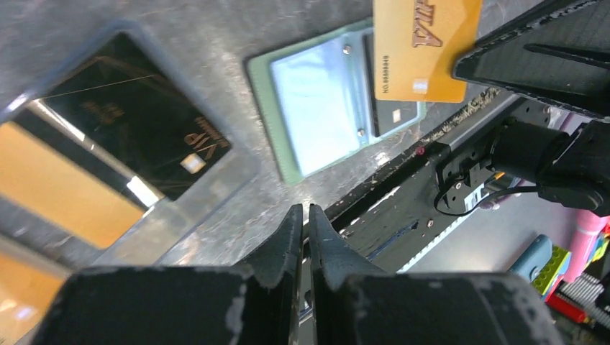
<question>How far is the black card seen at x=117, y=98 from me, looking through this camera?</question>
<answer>167mm</answer>
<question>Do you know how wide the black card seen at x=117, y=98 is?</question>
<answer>55mm</answer>
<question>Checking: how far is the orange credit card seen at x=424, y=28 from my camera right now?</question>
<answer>165mm</answer>
